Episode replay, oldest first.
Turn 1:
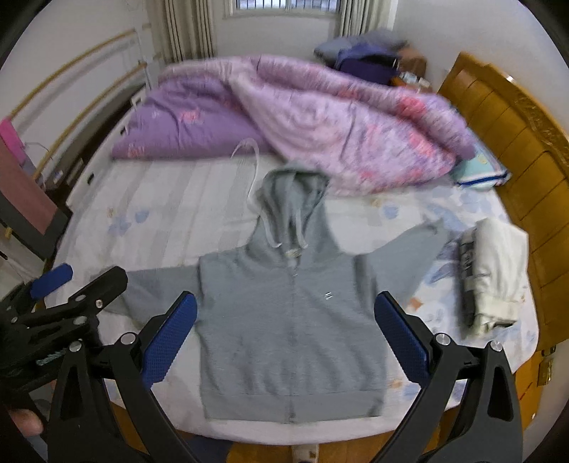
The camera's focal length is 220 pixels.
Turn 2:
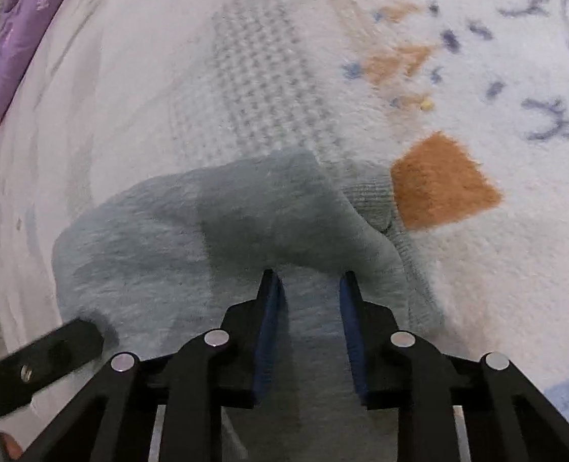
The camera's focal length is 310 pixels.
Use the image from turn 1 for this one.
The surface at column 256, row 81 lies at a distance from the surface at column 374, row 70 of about 118 centimeters.
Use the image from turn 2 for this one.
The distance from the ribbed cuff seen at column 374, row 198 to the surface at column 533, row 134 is 8 centimeters.
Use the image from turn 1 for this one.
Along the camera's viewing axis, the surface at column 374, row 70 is 136 centimeters out.
